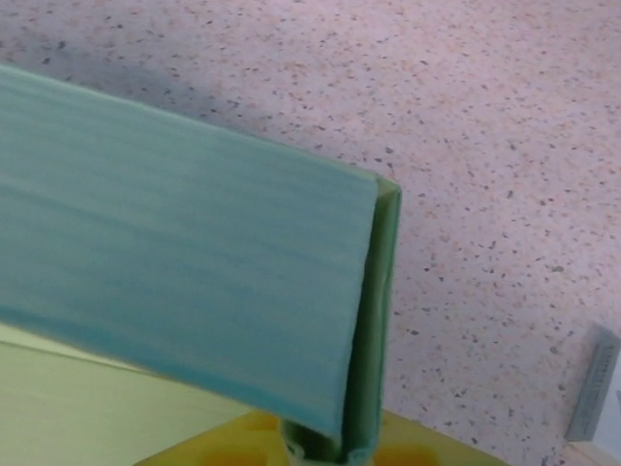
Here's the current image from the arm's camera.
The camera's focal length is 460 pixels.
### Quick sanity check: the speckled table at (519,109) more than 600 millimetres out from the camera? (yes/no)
No.

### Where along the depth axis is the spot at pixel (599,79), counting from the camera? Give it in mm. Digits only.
306

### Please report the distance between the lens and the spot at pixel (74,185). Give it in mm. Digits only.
73

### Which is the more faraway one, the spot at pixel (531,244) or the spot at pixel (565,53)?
spot at pixel (565,53)

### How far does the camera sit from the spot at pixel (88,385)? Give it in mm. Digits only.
161

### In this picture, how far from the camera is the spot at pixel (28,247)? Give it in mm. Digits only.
67

